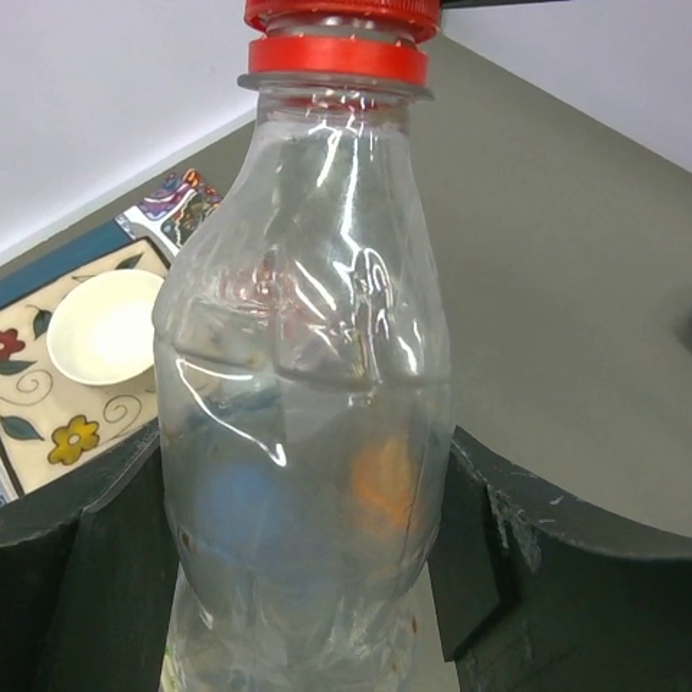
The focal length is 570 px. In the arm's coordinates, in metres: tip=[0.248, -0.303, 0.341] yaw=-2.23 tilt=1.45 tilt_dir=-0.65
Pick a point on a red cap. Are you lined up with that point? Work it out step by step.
Red cap: at (400, 61)
Spot straight below the gripper: (303, 419)
Error right in the picture ≈ 0.022 m
Error up in the picture ≈ 0.016 m
Picture right, in the arm's axes = (cos(yaw), sin(yaw)) = (cos(-2.23), sin(-2.23)) = (-0.612, -0.790)
Picture up, in the arm's axes = (-sin(yaw), cos(yaw)) = (0.790, -0.612)
Move = error right × picture right + error up × picture up = 0.022 × (-0.612, -0.790) + 0.016 × (0.790, -0.612) = (-0.001, -0.027) m
Goal = tip + move = (0.248, -0.303) + (-0.001, -0.027) = (0.247, -0.330) m
Length of the move = √((-0.001)² + (-0.027)²) = 0.027 m
Lined up (within 0.02 m)? 0.027 ≥ 0.02, so no
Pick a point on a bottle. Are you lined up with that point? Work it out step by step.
Bottle: at (303, 342)
Spot straight below the gripper: (303, 419)
Error right in the picture ≈ 0.005 m
Error up in the picture ≈ -0.019 m (as if seen from straight overhead; perspective puts the point's pixel above the landing spot)
Picture right, in the arm's axes = (cos(yaw), sin(yaw)) = (cos(-2.23), sin(-2.23)) = (-0.612, -0.790)
Picture up, in the arm's axes = (-sin(yaw), cos(yaw)) = (0.790, -0.612)
Move = error right × picture right + error up × picture up = 0.005 × (-0.612, -0.790) + (-0.019) × (0.790, -0.612) = (-0.018, 0.008) m
Goal = tip + move = (0.248, -0.303) + (-0.018, 0.008) = (0.230, -0.295) m
Length of the move = √((-0.018)² + 0.008²) = 0.01970 m
Lined up (within 0.02 m)? 0.01970 < 0.02, so yes
